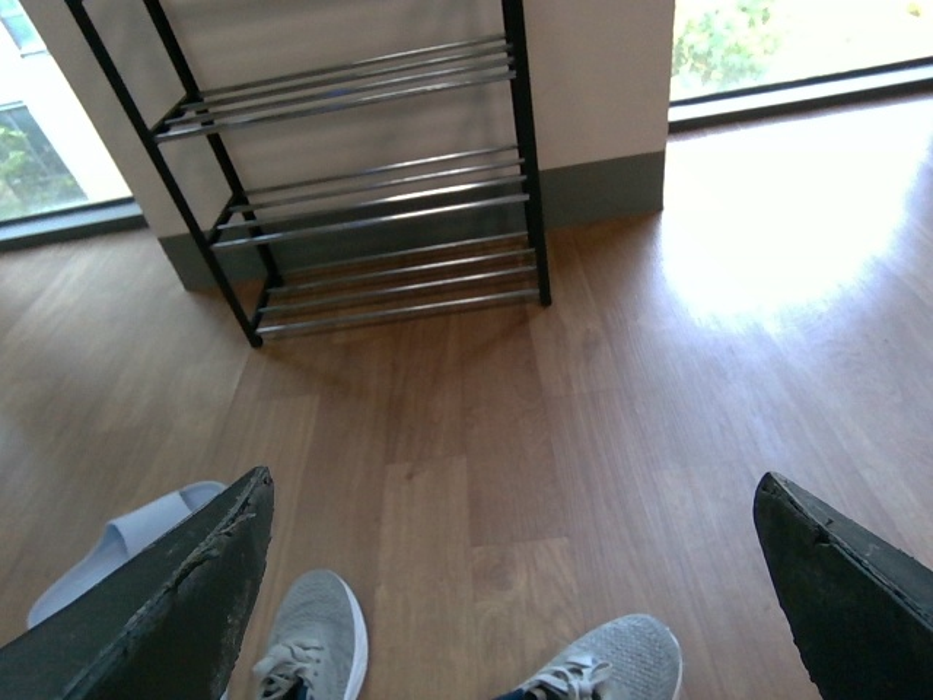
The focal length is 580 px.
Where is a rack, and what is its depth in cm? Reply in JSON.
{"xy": [484, 269], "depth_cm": 104.1}
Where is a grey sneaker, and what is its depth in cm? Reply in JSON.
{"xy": [318, 648], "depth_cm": 52.0}
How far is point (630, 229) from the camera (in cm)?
106.5
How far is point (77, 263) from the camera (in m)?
1.304
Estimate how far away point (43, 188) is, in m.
1.461
